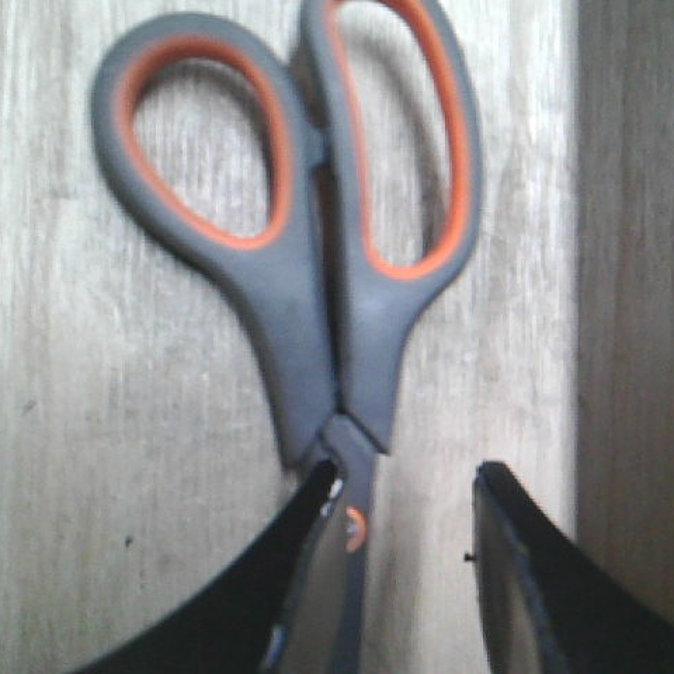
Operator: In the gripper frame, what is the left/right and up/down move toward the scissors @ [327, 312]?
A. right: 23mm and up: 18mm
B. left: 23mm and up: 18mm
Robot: B. left: 23mm and up: 18mm
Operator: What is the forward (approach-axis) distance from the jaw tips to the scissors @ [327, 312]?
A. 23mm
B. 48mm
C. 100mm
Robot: B. 48mm
